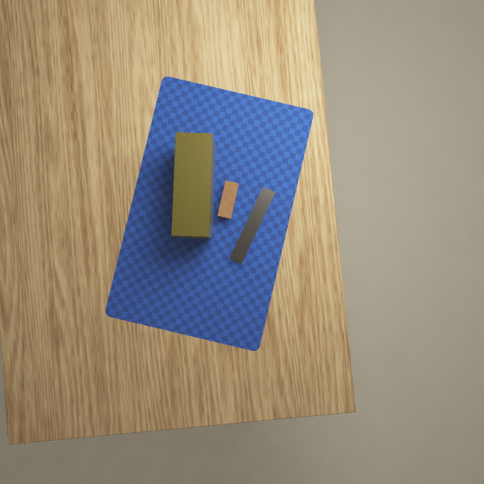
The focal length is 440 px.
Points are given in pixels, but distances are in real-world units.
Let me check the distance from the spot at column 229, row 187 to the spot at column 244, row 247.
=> 15.4 centimetres
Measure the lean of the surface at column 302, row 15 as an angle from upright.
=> 90°
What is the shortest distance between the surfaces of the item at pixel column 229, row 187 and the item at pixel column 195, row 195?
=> 1.2 centimetres
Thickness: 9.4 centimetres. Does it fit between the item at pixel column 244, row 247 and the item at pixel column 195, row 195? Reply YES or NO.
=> NO
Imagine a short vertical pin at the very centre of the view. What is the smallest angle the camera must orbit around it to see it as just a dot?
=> 2°
